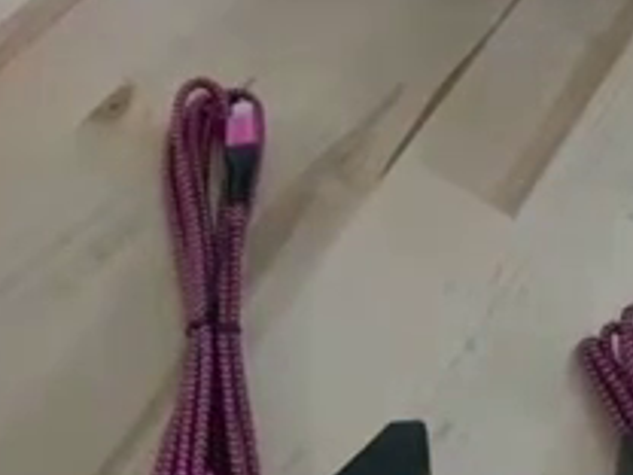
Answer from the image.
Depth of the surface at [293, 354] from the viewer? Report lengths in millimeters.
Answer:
About 294 millimeters.
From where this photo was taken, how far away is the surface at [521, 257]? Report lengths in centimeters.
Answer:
About 31.7 centimeters.
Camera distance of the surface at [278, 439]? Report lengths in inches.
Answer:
Looks like 11.0 inches.
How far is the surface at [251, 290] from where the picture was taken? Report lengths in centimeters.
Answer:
That's 30.3 centimeters.
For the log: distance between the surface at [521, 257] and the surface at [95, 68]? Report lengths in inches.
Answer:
About 6.0 inches apart.
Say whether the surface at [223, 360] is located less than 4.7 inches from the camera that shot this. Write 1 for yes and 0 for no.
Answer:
0
